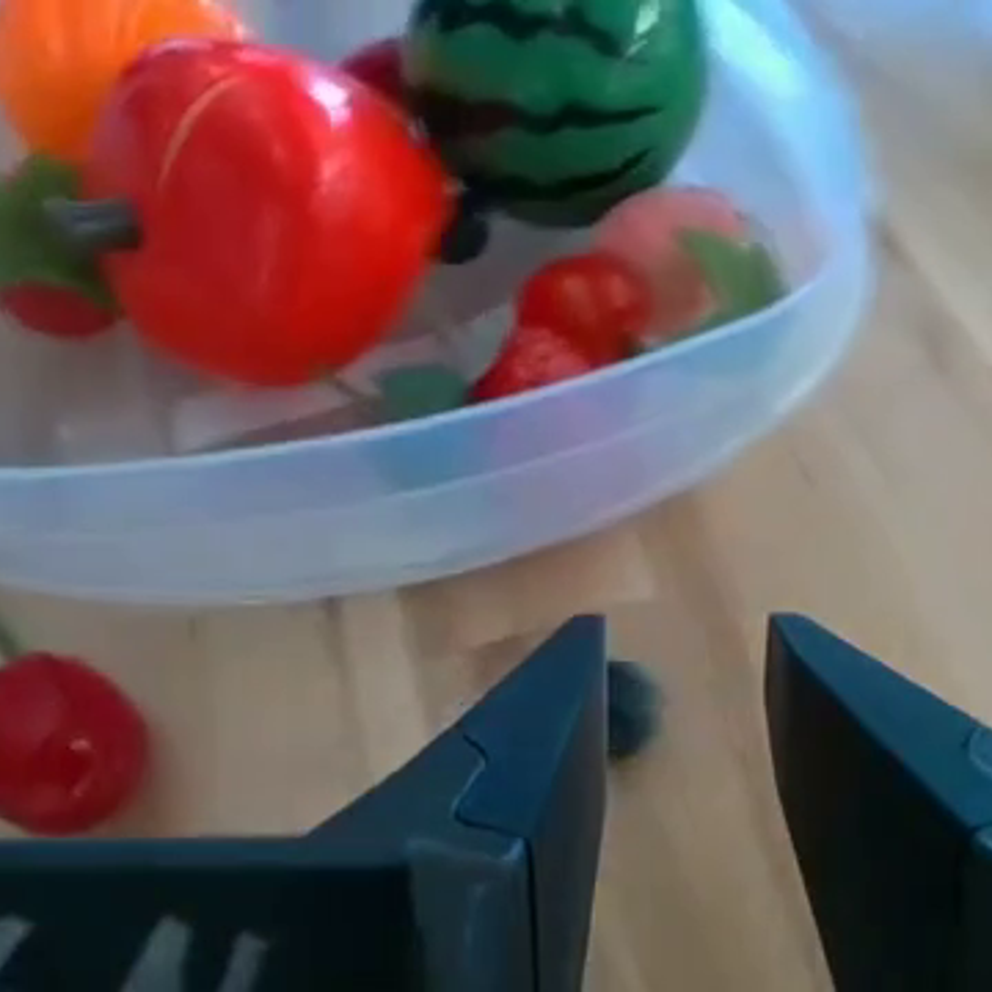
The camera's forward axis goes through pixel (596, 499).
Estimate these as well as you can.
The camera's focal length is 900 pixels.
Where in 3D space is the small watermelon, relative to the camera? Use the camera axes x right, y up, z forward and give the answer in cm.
(-1.1, 7.0, 15.5)

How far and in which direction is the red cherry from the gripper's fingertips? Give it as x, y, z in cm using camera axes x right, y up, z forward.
(-8.7, -1.5, 1.3)

